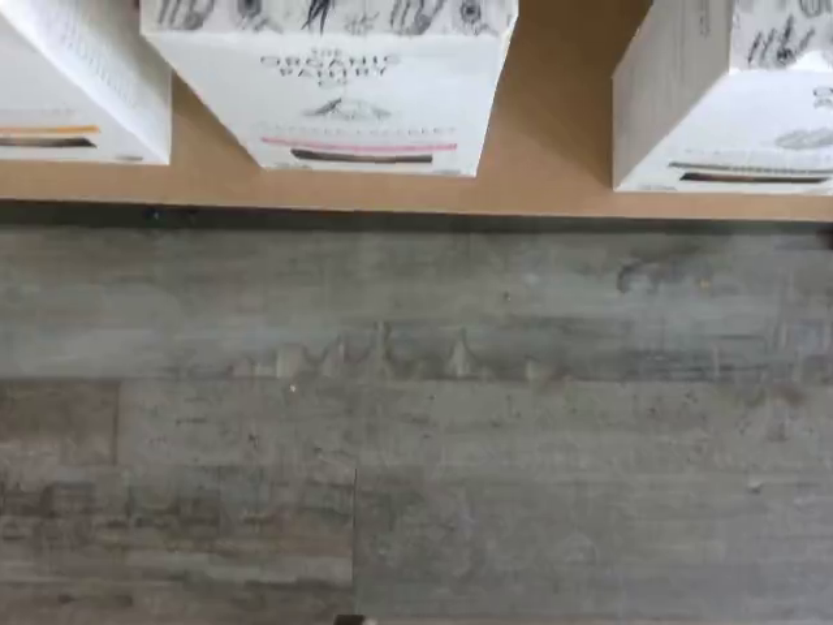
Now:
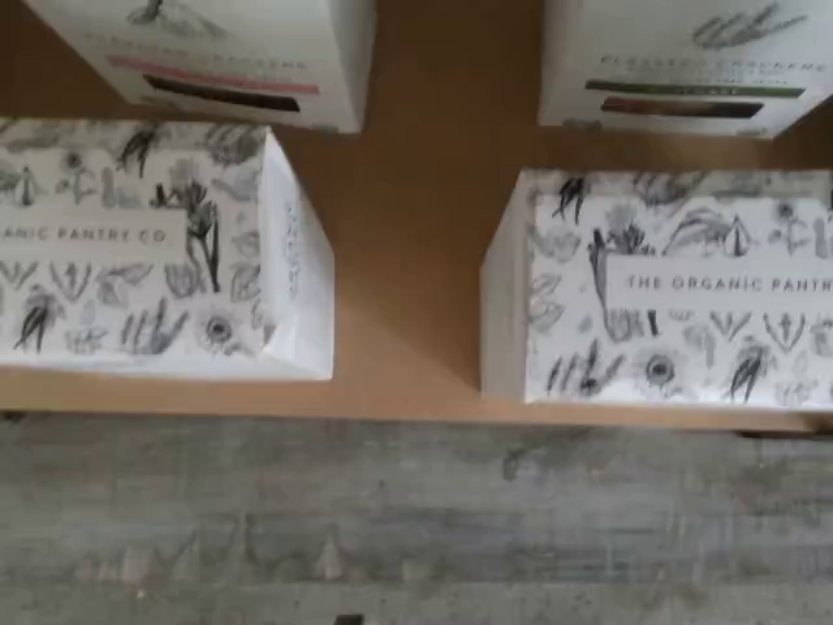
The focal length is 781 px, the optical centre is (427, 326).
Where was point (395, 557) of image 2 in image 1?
[518, 360]
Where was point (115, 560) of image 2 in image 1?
[268, 360]
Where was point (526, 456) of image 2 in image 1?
[638, 270]
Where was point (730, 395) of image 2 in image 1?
out of view
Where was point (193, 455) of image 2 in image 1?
[335, 268]
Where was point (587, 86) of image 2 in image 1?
out of view
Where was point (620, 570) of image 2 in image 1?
[725, 372]
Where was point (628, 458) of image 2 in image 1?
[733, 272]
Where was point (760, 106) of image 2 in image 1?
out of view
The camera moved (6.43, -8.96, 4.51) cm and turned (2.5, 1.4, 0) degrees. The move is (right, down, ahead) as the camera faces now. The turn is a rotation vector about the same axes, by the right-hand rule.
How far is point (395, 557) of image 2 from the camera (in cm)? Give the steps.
Match in image 1: (518, 360)
Lens distortion: small
With the camera's turn undone = (518, 360) rotated by (-2.5, -1.4, 0) degrees = (499, 394)
Shift in y = 394 − 557 = -163 px
Pixels from centre = 394 − 326 = 68 px
Depth = (focal length × move down − pixels from centre × move ahead) ÷ shift = (781 × (-8.96) − 68 × 4.51) ÷ (-163) = (-6997.76 − 306.68) ÷ (-163) = -7304.44 ÷ (-163) = 44.8 cm
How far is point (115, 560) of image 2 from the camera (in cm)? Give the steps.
Match in image 1: (268, 360)
Lens distortion: small
With the camera's turn undone = (268, 360) rotated by (-2.5, -1.4, 0) degrees = (248, 395)
Shift in y = 395 − 560 = -165 px
Pixels from centre = 395 − 326 = 69 px
Depth = (focal length × move down − pixels from centre × move ahead) ÷ shift = (781 × (-8.96) − 69 × 4.51) ÷ (-165) = (-6997.76 − 311.19) ÷ (-165) = -7308.95 ÷ (-165) = 44.3 cm
